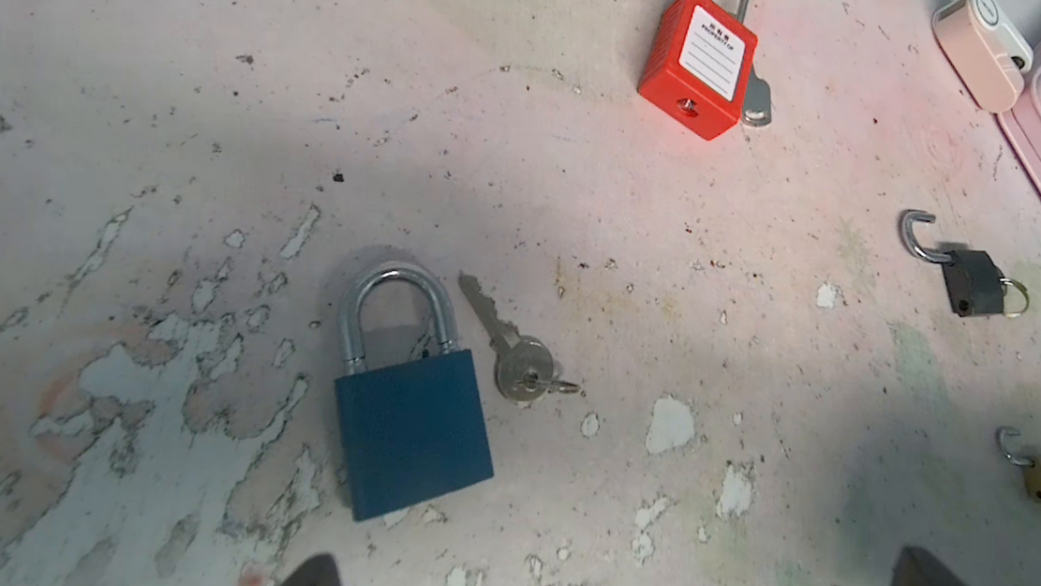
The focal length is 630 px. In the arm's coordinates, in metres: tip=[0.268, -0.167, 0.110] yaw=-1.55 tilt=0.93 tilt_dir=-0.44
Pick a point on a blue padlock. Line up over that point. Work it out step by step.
Blue padlock: at (413, 438)
Where the gripper would land: (413, 524)
Offset right in the picture ~ -0.007 m
Offset up in the picture ~ 0.021 m
Picture right, in the arm's axes = (cos(yaw), sin(yaw)) = (cos(-1.55), sin(-1.55)) = (0.021, -1.000)
Picture up, in the arm's axes = (-sin(yaw), cos(yaw)) = (1.000, 0.021)
Move = offset right * picture right + offset up * picture up = -0.007 * (0.021, -1.000) + 0.021 * (1.000, 0.021) = (0.021, 0.007) m
Goal = tip + move = (0.268, -0.167) + (0.021, 0.007) = (0.289, -0.160) m
Distance to move = sqrt(0.021**2 + 0.007**2) = 0.022 m
Lined up before moving (within 0.02 m)? 0.022 >= 0.02, so no
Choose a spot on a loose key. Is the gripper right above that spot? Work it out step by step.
Loose key: at (510, 356)
Where the gripper would land: (413, 524)
Offset right in the picture ~ 0.025 m
Offset up in the picture ~ 0.044 m
Picture right, in the arm's axes = (cos(yaw), sin(yaw)) = (cos(-1.55), sin(-1.55)) = (0.021, -1.000)
Picture up, in the arm's axes = (-sin(yaw), cos(yaw)) = (1.000, 0.021)
Move = offset right * picture right + offset up * picture up = 0.025 * (0.021, -1.000) + 0.044 * (1.000, 0.021) = (0.045, -0.024) m
Goal = tip + move = (0.268, -0.167) + (0.045, -0.024) = (0.313, -0.191) m
Distance to move = sqrt(0.045**2 + (-0.024)**2) = 0.051 m
Lined up (within 0.02 m)? 0.051 >= 0.02, so no
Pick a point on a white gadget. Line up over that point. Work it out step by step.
White gadget: at (983, 49)
Where the gripper would land: (413, 524)
Offset right in the picture ~ 0.302 m
Offset up in the picture ~ 0.226 m
Picture right, in the arm's axes = (cos(yaw), sin(yaw)) = (cos(-1.55), sin(-1.55)) = (0.021, -1.000)
Picture up, in the arm's axes = (-sin(yaw), cos(yaw)) = (1.000, 0.021)
Move = offset right * picture right + offset up * picture up = 0.302 * (0.021, -1.000) + 0.226 * (1.000, 0.021) = (0.232, -0.297) m
Goal = tip + move = (0.268, -0.167) + (0.232, -0.297) = (0.500, -0.464) m
Distance to move = sqrt(0.232**2 + (-0.297)**2) = 0.377 m
Lined up before moving (within 0.02 m)? 0.377 >= 0.02, so no
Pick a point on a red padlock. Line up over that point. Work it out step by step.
Red padlock: at (699, 58)
Where the gripper would land: (413, 524)
Offset right in the picture ~ 0.090 m
Offset up in the picture ~ 0.155 m
Picture right, in the arm's axes = (cos(yaw), sin(yaw)) = (cos(-1.55), sin(-1.55)) = (0.021, -1.000)
Picture up, in the arm's axes = (-sin(yaw), cos(yaw)) = (1.000, 0.021)
Move = offset right * picture right + offset up * picture up = 0.090 * (0.021, -1.000) + 0.155 * (1.000, 0.021) = (0.157, -0.087) m
Goal = tip + move = (0.268, -0.167) + (0.157, -0.087) = (0.425, -0.254) m
Distance to move = sqrt(0.157**2 + (-0.087)**2) = 0.179 m
Lined up before moving (within 0.02 m)? 0.179 >= 0.02, so no
